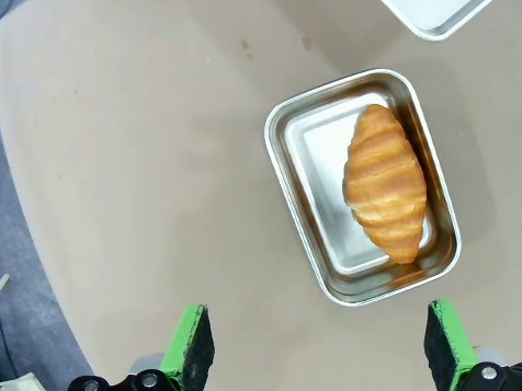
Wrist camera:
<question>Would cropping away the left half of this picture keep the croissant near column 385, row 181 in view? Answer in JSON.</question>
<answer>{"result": "yes"}</answer>
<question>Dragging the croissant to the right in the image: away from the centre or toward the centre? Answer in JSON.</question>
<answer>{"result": "away from the centre"}</answer>
